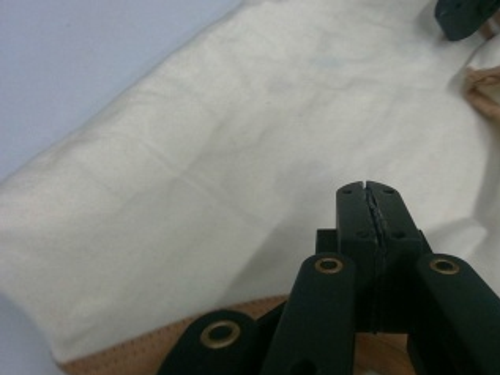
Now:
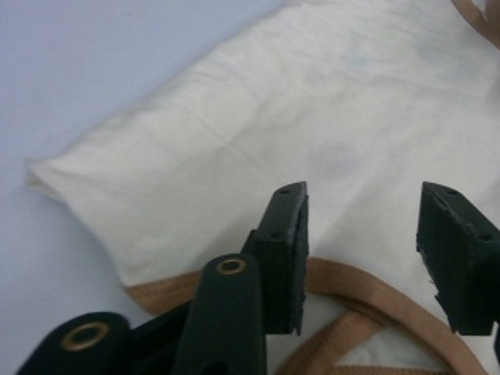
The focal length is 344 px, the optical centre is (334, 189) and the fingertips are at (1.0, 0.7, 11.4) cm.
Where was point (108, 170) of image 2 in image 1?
[35, 221]
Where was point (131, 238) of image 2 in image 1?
[64, 304]
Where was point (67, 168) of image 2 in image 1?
out of view
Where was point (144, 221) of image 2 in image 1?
[82, 277]
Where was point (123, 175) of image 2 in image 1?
[55, 225]
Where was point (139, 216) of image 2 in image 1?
[76, 273]
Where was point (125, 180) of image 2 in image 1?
[57, 230]
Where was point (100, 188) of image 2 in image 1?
[23, 246]
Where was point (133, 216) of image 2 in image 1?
[68, 273]
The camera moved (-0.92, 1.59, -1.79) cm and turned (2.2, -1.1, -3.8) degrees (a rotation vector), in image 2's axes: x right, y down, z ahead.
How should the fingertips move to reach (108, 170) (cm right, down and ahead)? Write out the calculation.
In image 1: (35, 221)
Lens distortion: small
With the camera's turn undone = (35, 221) rotated by (-2.2, 1.1, 3.8) degrees = (44, 214)
Disparity in x = 44 − 108 = -64 px
Pixels from centre = 44 − 334 = -290 px
Depth = (focal length × move right − pixels from centre × move ahead) / disparity = (344 × (-0.92) − (-290) × (-1.79)) / (-64) = (-316.48 − 519.1) / (-64) = -835.58 / (-64) = 13.1 cm
Right of the camera ≈ -8.8 cm
Down from the camera ≈ -0.7 cm
From the fingertips = (right, down, depth) − fingertips = (-8.8, -0.7, 13.1) − (1.0, 0.7, 11.4) = (-9.8, -1.4, 1.7) cm
Is that point where the fingertips would close? no
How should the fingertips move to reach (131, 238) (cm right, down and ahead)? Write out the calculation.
In image 1: (64, 304)
Lens distortion: small
With the camera's turn undone = (64, 304) rotated by (-2.2, 1.1, 3.8) degrees = (64, 299)
Disparity in x = 64 − 131 = -67 px
Pixels from centre = 64 − 334 = -270 px
Depth = (focal length × move right − pixels from centre × move ahead) / disparity = (344 × (-0.92) − (-270) × (-1.79)) / (-67) = (-316.48 − 483.3) / (-67) = -799.78 / (-67) = 11.9 cm
Right of the camera = (x − centre x) × depth / focal length = (131 − 334) × 11.9 / 344 = -7.0 cm
Down from the camera = (y − centre y) × depth / focal length = (238 − 189) × 11.9 / 344 = 1.7 cm
From the fingertips = (right, down, depth) − fingertips = (-7.0, 1.7, 11.9) − (1.0, 0.7, 11.4) = (-8.0, 1.0, 0.5) cm
Is that point where the fingertips would close? no
